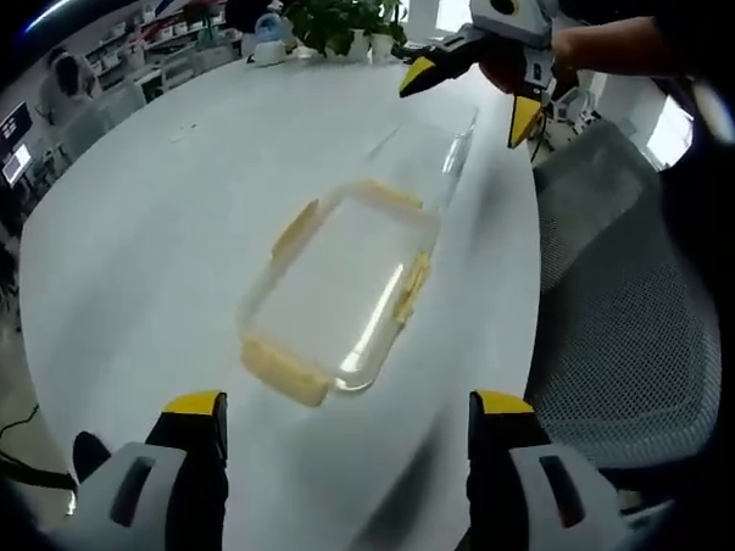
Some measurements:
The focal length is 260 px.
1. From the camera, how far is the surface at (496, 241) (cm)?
The camera sees the surface at (496, 241) at a depth of 23.5 cm.
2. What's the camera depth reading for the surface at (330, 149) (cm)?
The camera is separated from the surface at (330, 149) by 29.8 cm.
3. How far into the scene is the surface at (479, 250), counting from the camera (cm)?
The camera's distance to the surface at (479, 250) comes out to 22.7 cm.
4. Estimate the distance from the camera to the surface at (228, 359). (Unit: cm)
The camera is separated from the surface at (228, 359) by 15.7 cm.
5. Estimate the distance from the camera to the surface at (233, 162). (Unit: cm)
From the viewpoint of this photo, the surface at (233, 162) is 27.8 cm away.
